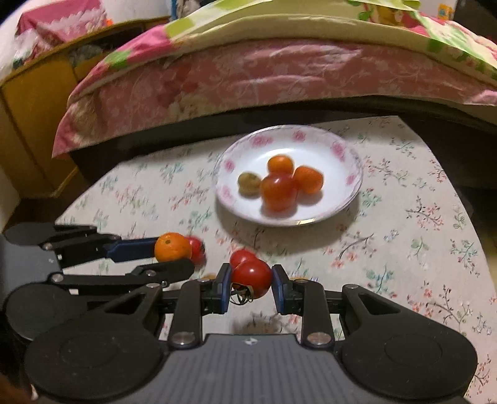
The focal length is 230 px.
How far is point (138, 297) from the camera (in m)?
0.079
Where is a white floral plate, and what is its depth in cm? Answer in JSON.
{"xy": [311, 146], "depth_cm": 31.4}
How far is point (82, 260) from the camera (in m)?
0.139
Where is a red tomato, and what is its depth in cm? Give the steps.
Position in the image: (254, 272)
Edge pixels: (239, 264), (269, 288)
Span in pixels = sqrt((269 - 239)^2 + (288 - 264)^2) = 38 px
True span: about 2.2 cm
Depth = focal length * true span / span in pixels = 230 * 2.2 / 38 = 13.3 cm
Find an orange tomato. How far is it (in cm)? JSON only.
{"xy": [171, 246], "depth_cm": 17.4}
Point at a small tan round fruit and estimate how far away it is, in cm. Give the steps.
Position in the image: (249, 181)
Edge pixels: (246, 195), (250, 172)
Span in pixels = sqrt((250 - 246)^2 + (195 - 172)^2) = 23 px
True span: about 2.9 cm
Depth = focal length * true span / span in pixels = 230 * 2.9 / 23 = 29.0 cm
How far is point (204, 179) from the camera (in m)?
0.332
